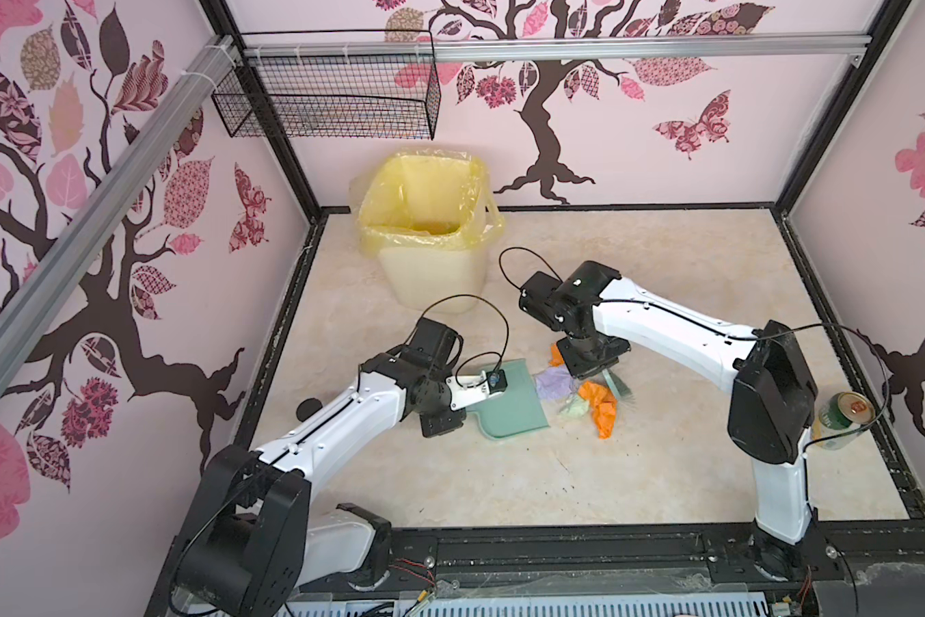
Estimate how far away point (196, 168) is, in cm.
84.0
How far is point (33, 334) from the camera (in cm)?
52.9
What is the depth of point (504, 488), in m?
0.83
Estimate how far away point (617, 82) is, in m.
1.03
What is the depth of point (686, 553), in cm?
76.6
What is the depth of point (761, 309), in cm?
104.7
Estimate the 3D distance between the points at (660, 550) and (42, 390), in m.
0.85
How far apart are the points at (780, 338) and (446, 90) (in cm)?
78.6
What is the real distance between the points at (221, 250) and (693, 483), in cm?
95.3
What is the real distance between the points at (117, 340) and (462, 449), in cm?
53.5
